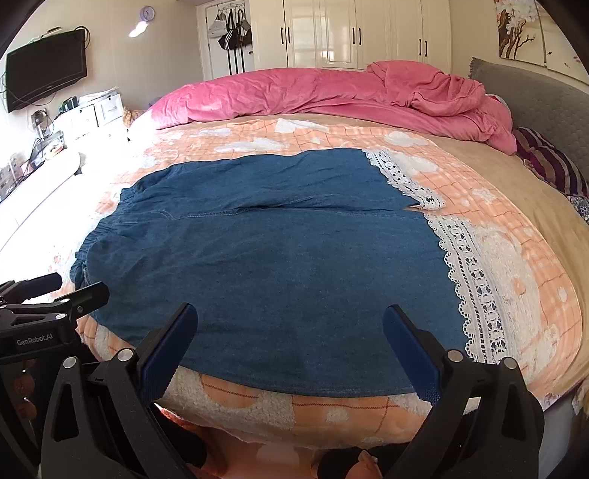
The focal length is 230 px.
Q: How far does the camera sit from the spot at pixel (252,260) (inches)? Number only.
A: 8.6
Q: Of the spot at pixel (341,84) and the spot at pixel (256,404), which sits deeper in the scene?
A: spot at pixel (341,84)
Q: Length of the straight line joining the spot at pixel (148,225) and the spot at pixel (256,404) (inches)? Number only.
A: 9.9
